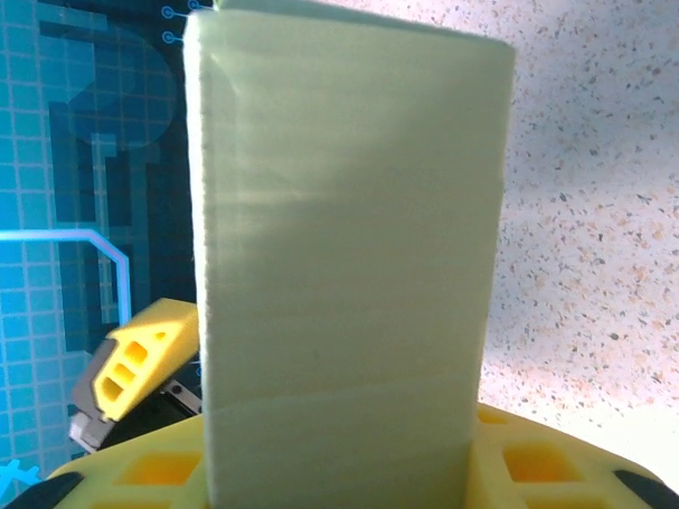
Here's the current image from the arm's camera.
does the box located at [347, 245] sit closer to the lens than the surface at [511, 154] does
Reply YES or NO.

YES

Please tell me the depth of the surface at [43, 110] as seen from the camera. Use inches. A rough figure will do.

25 in

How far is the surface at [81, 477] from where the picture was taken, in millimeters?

61 mm

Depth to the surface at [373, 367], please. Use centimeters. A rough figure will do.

6 cm

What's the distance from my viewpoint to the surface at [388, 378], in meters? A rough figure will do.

0.06 m

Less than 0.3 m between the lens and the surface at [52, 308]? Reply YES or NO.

NO

